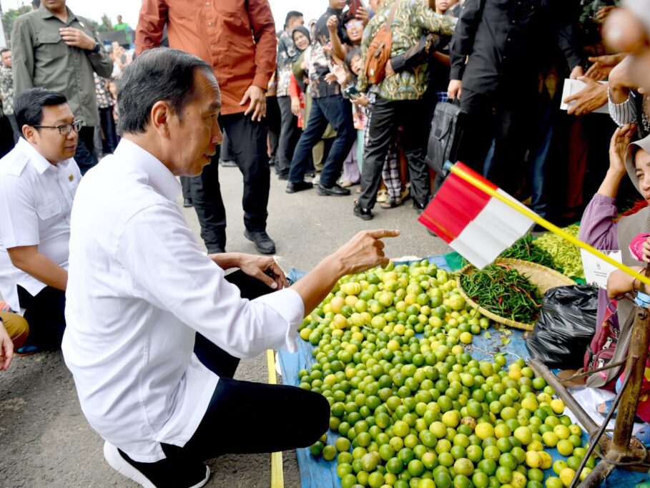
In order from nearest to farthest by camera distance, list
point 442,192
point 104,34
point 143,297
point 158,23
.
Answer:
1. point 143,297
2. point 442,192
3. point 158,23
4. point 104,34

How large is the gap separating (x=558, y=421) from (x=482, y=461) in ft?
1.77

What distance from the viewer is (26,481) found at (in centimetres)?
234

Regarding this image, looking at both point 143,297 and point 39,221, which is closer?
point 143,297

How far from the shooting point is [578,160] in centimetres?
485

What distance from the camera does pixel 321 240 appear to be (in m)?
5.20

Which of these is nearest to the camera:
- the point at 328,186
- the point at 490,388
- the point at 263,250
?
the point at 490,388

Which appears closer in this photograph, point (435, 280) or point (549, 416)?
point (549, 416)

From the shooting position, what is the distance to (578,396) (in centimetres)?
254

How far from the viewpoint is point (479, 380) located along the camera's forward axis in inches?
106

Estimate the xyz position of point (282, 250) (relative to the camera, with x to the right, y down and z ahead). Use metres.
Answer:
(-0.45, 0.06, 4.96)

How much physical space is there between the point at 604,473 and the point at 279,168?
696 cm

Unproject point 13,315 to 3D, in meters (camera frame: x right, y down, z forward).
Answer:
(-1.93, 0.45, 2.93)

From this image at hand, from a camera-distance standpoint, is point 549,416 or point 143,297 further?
point 549,416

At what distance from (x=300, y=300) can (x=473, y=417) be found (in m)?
1.33

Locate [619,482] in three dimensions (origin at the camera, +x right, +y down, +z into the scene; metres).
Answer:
(1.33, 1.07, 2.09)

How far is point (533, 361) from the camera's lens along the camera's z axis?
110 inches

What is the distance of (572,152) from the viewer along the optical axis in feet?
15.9

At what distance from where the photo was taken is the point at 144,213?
151 centimetres

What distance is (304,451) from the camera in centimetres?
237

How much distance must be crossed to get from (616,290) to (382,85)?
11.8 ft

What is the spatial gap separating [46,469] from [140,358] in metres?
1.25

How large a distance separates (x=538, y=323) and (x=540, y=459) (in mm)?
961
